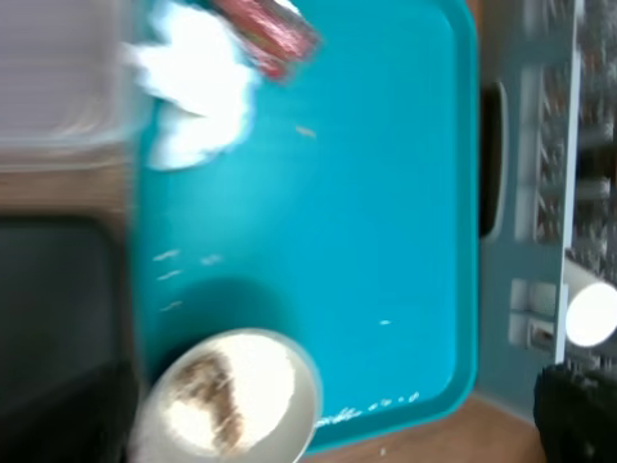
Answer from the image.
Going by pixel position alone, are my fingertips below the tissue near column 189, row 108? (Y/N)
Y

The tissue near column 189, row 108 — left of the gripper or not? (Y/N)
Y

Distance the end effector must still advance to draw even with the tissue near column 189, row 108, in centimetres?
approx. 22.5 cm

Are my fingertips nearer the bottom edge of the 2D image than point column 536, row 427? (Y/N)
N

